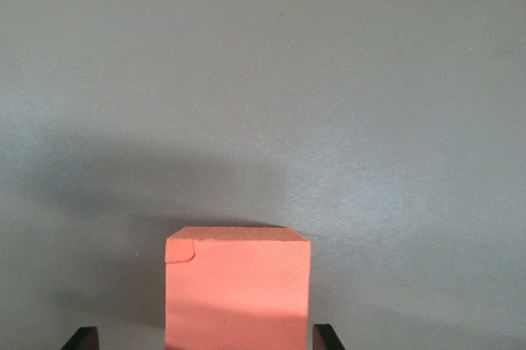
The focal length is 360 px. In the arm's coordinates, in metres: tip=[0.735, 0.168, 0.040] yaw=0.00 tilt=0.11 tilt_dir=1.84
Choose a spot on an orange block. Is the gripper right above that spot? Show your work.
Orange block: pixel (239, 304)
Where the gripper would land: (206, 329)
Error right in the picture: about 0.015 m
Error up in the picture: about 0.016 m
Picture right, in the arm's axes = (cos(yaw), sin(yaw)) = (cos(0.00), sin(0.00)) = (1.000, 0.000)
Picture up, in the arm's axes = (-sin(yaw), cos(yaw)) = (0.000, 1.000)
Move = error right * picture right + error up * picture up = 0.015 * (1.000, 0.000) + 0.016 * (0.000, 1.000) = (0.015, 0.016) m
Target = tip + move = (0.735, 0.168) + (0.015, 0.016) = (0.750, 0.184) m
Distance to move = sqrt(0.015^2 + 0.016^2) = 0.022 m
Lined up (within 0.02 m)? 0.022 >= 0.02, so no
